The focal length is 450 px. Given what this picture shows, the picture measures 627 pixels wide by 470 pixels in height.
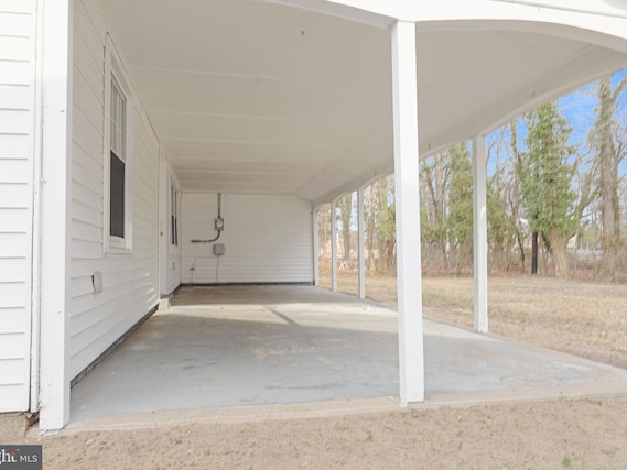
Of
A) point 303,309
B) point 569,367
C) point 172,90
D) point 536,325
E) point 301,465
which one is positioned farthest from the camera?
point 303,309

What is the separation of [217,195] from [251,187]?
1.32 meters

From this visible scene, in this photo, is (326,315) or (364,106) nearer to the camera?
(364,106)

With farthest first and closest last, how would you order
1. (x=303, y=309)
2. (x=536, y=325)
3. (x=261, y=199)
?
(x=261, y=199) → (x=303, y=309) → (x=536, y=325)

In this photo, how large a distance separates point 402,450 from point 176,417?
45.1 inches

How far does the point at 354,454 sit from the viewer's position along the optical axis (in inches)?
80.1

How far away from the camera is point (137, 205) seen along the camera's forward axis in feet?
16.4

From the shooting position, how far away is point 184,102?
518 cm

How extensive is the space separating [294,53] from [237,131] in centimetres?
257

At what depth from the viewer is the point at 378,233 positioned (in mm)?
17426

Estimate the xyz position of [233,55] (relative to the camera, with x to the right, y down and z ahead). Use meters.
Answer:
(-0.71, -1.59, 3.97)

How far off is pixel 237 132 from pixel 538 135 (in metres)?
10.3

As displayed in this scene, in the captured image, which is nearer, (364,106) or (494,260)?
(364,106)

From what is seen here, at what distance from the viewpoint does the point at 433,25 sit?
270cm

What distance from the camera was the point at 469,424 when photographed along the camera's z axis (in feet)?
7.73

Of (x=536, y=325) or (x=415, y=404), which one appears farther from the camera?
(x=536, y=325)

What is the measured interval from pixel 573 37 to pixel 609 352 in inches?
113

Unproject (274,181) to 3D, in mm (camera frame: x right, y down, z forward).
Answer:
(-893, -1251, 10362)

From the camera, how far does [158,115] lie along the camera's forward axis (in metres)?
5.64

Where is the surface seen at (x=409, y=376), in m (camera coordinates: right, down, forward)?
(0.54, 0.80, 2.53)

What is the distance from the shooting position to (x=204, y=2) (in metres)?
3.15

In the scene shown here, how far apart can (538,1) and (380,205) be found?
15166mm

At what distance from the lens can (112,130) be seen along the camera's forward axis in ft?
13.3
